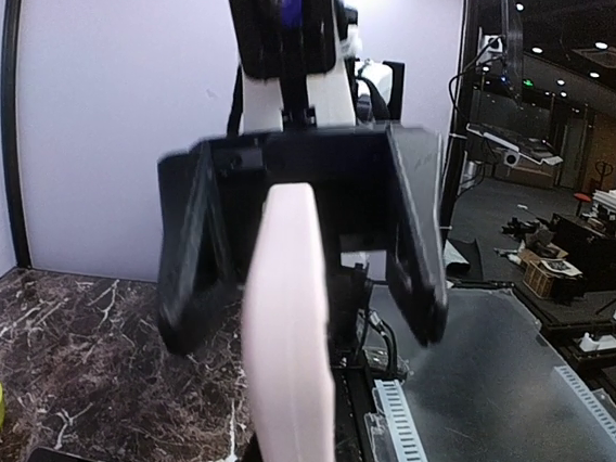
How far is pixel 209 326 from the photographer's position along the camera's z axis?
10.5cm

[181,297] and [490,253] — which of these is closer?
[181,297]

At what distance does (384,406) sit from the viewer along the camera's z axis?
0.477 m

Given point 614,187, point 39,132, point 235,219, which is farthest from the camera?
point 614,187

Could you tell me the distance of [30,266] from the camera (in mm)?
785

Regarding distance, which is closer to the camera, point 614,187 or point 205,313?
point 205,313

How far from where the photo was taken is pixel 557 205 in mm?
4827

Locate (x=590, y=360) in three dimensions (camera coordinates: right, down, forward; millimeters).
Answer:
(563, 248, 558)

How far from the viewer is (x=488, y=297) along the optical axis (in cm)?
82.9

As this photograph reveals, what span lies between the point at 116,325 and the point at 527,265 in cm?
323.5

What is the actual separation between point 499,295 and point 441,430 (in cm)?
51.6

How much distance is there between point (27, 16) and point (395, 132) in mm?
935

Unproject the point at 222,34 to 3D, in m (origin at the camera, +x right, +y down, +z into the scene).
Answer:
(-0.164, -0.390, 0.652)

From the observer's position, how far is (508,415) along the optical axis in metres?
0.458

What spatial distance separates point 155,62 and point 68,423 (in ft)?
2.172

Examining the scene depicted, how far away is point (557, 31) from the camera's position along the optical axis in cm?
378.2

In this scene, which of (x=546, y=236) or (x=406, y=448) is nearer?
(x=406, y=448)

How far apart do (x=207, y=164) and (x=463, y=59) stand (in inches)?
28.44

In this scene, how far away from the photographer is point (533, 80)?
14.568ft

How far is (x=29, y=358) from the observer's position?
1.470 ft

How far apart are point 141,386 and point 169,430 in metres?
0.093

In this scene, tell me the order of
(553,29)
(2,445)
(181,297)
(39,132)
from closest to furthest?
1. (181,297)
2. (2,445)
3. (39,132)
4. (553,29)

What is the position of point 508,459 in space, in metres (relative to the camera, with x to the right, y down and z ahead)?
(0.270, 0.299, 0.381)
